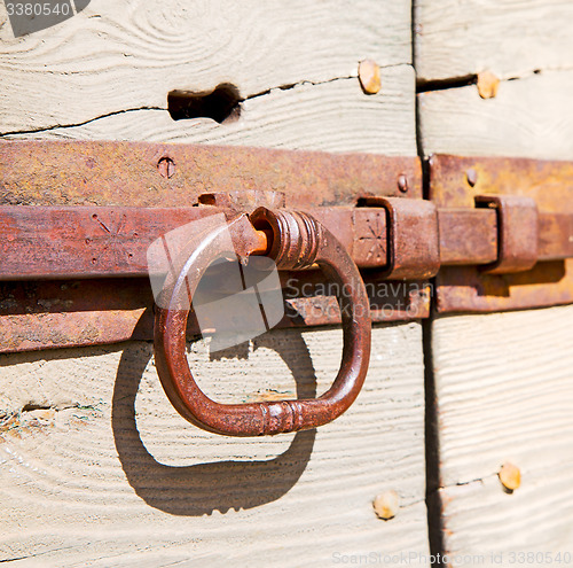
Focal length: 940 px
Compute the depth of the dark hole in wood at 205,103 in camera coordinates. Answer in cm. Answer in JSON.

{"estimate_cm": 47.0}

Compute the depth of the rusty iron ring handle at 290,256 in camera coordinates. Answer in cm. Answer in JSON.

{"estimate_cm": 41.0}

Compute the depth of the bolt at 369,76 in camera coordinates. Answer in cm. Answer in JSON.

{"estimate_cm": 49.0}

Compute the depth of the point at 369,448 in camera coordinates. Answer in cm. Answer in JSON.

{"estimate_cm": 48.9}

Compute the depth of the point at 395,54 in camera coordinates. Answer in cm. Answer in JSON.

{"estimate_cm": 49.9}

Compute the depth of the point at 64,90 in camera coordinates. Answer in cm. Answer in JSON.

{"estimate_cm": 42.4}

